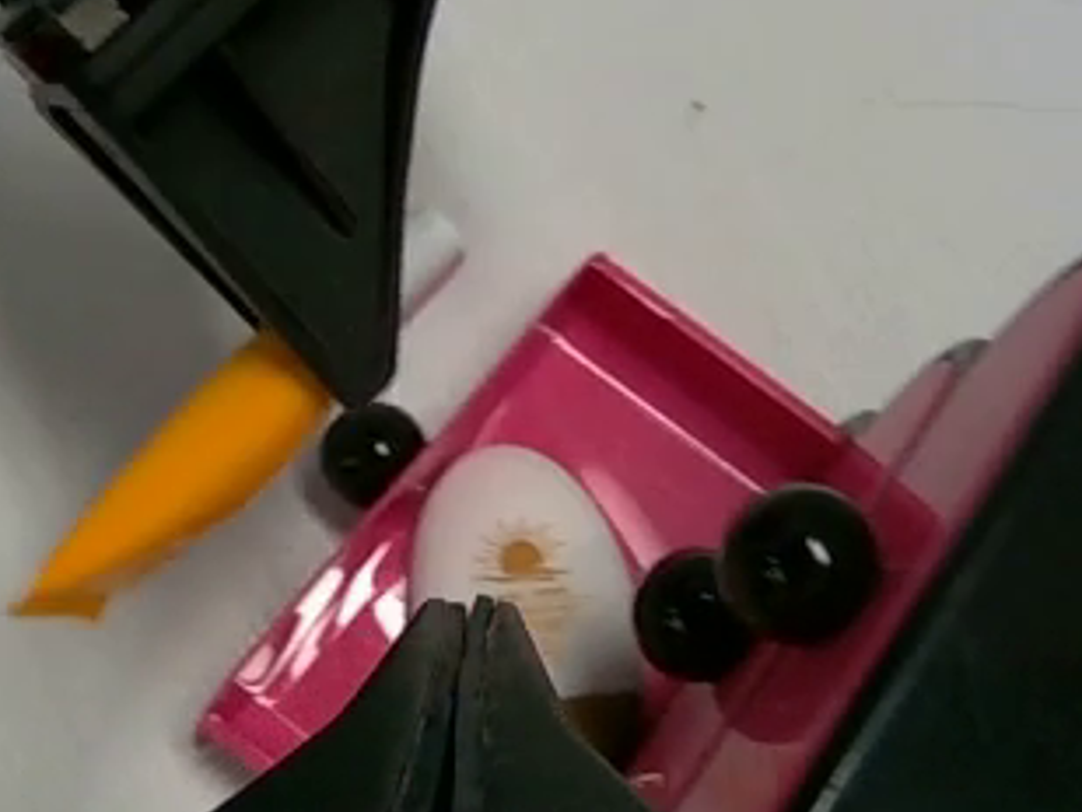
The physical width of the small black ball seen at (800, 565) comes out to 3 cm.
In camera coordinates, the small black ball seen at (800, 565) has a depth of 25 cm.
